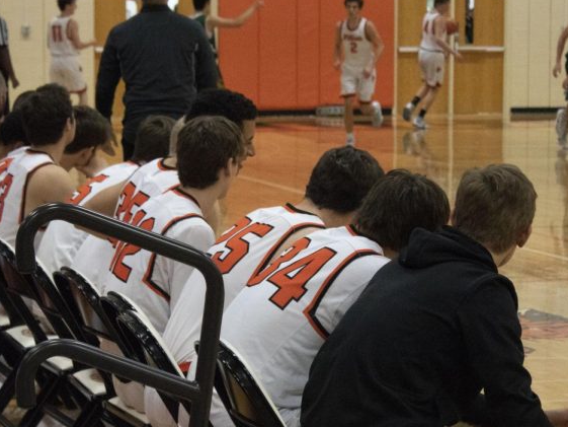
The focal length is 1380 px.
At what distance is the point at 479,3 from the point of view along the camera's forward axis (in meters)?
25.0

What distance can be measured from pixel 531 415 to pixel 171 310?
5.08ft

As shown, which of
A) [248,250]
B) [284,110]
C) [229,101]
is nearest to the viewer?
[248,250]

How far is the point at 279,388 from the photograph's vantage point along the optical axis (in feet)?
11.8

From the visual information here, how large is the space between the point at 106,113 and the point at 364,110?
1645cm

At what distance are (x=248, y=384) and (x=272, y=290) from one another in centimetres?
42

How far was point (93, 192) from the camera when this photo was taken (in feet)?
18.7

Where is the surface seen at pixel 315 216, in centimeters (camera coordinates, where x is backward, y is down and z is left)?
(-422, 1, -10)

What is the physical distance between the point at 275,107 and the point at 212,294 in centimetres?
2177

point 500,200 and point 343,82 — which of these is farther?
point 343,82

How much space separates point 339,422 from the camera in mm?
3312

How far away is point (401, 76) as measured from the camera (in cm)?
2511

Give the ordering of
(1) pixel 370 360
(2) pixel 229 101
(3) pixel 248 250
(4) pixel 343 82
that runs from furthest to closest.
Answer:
(4) pixel 343 82 > (2) pixel 229 101 > (3) pixel 248 250 > (1) pixel 370 360

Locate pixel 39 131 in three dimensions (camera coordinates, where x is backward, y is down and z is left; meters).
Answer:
(-6.06, -0.36, 1.08)

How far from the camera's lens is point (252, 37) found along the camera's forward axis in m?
24.2

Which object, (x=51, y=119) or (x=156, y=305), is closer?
(x=156, y=305)

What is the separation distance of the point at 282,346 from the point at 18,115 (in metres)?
3.41

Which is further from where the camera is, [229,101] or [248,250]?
[229,101]

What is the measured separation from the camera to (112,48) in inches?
331

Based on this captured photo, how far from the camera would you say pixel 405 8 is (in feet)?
81.5

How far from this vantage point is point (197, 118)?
469 cm

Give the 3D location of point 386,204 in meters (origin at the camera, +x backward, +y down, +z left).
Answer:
(-3.65, -0.02, -0.27)

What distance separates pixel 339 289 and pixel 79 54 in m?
19.2
